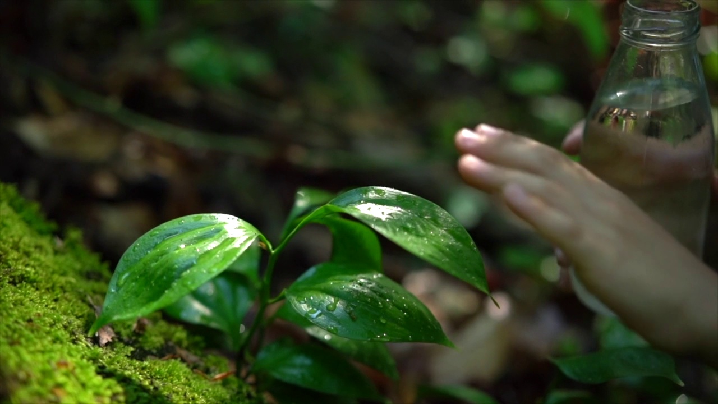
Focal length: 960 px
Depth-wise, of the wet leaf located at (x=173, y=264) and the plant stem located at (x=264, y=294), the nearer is the wet leaf.
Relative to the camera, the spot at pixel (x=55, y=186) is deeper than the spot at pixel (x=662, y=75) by 195 millimeters.
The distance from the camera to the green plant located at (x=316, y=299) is 510 millimeters.
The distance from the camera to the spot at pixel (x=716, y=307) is 565 millimeters.
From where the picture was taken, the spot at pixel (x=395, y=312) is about 509 millimeters away.
